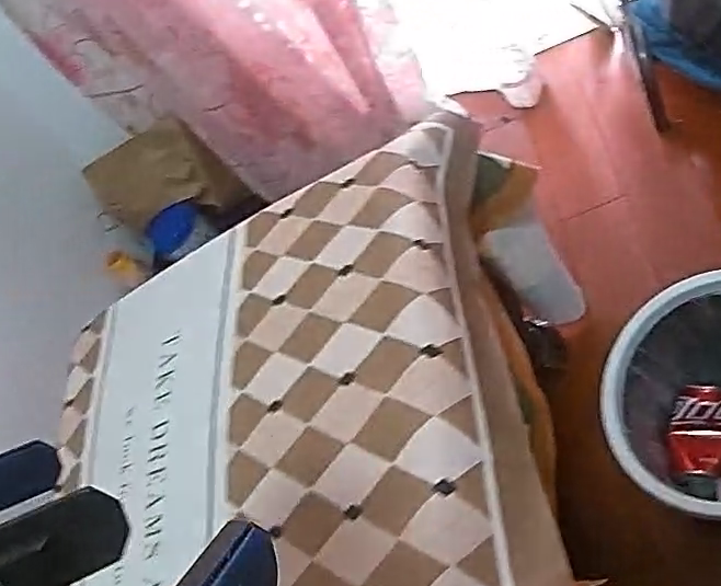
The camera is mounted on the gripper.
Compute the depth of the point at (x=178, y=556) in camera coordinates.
About 23.8 in
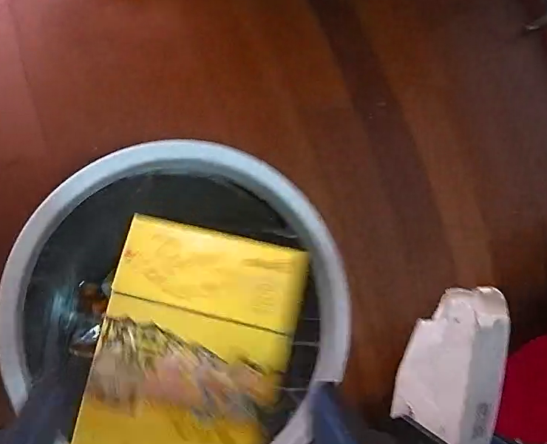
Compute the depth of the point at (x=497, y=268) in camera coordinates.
About 34.6 in
